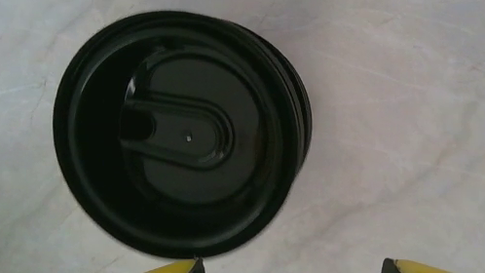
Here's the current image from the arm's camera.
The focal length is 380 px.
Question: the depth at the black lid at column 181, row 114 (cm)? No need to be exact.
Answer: 15 cm

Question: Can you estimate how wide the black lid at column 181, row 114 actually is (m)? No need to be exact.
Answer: 0.09 m

